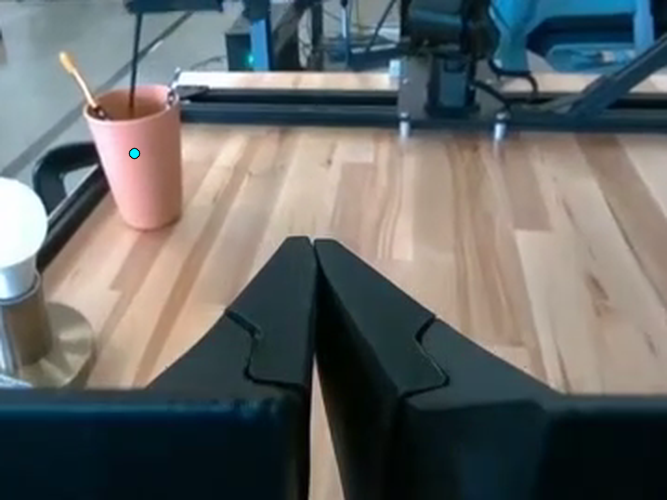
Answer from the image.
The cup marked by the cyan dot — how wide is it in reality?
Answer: Approximately 7.2 centimetres
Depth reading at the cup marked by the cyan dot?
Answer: Approximately 53.0 centimetres
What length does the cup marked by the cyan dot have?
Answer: Approximately 13.5 centimetres
